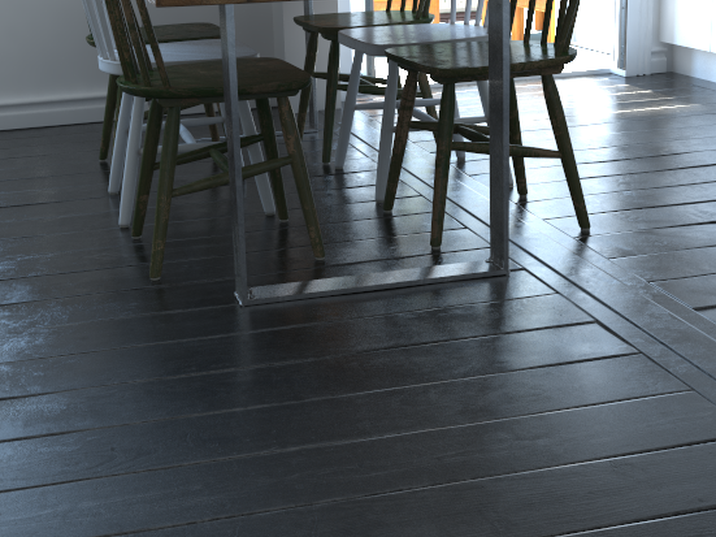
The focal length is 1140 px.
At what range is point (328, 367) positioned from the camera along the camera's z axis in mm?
2143

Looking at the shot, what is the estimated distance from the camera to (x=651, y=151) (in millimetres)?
3723

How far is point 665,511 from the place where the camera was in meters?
1.64

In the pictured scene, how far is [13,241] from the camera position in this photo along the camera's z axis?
2968 millimetres

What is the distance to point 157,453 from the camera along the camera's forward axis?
1.83 meters

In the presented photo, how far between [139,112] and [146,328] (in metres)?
0.87

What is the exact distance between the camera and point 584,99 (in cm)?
462

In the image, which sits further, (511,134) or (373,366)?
(511,134)

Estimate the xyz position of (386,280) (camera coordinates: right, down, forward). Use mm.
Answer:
(62, 25, 2560)

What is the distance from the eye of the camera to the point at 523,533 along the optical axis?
1.60 m

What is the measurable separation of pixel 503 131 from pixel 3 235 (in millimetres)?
1381

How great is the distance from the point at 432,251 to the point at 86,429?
1.12 meters

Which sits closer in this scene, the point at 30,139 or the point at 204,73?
the point at 204,73

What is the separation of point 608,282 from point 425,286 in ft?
1.29

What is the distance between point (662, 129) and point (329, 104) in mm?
1202

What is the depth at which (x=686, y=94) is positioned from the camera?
4.66 meters

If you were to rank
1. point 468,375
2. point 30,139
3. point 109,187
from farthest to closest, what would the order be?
point 30,139 → point 109,187 → point 468,375

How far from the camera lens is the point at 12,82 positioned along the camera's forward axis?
440 cm

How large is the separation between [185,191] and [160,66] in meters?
0.30

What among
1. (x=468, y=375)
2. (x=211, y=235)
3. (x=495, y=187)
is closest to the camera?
(x=468, y=375)

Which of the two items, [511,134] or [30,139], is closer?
[511,134]

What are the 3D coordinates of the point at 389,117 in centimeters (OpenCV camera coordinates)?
(9, -42, 318)

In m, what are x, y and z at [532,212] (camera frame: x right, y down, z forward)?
(0.46, -0.15, 3.09)
